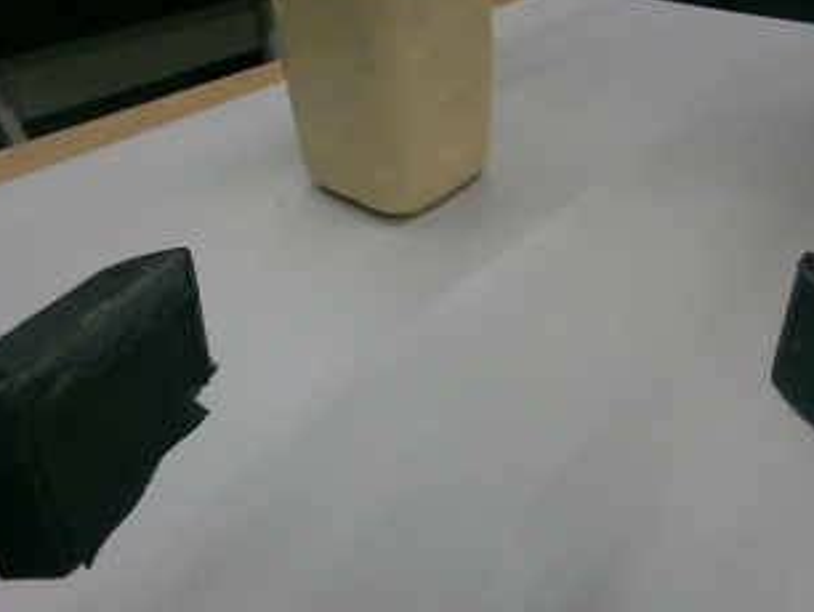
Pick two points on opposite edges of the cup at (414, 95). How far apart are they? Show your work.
Physical size ≈ 9.8 cm
Edges: (288, 95), (490, 95)
Size in pixels = 490 - 288 = 202 px
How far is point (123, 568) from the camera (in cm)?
15.7
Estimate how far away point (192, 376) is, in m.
0.083
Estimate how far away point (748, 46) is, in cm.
47.9
